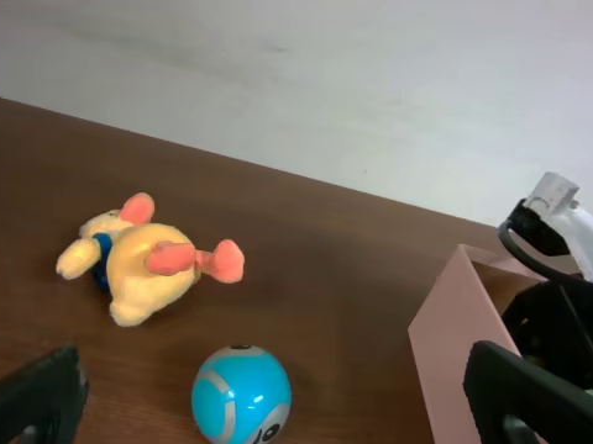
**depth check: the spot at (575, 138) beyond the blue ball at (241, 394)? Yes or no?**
yes

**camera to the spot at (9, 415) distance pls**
about 6.7cm

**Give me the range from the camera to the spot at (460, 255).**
about 33.1cm

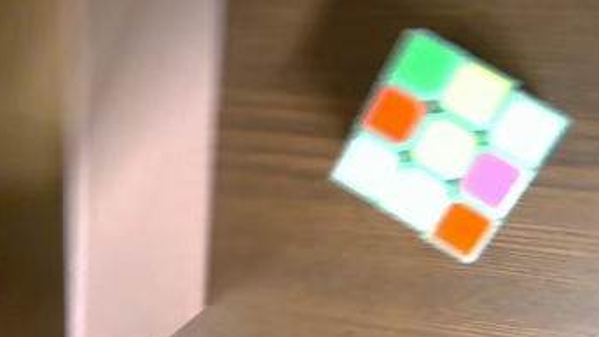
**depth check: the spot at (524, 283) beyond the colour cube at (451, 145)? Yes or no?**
yes

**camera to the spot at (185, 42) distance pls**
about 23.1cm

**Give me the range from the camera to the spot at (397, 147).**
about 19.2cm

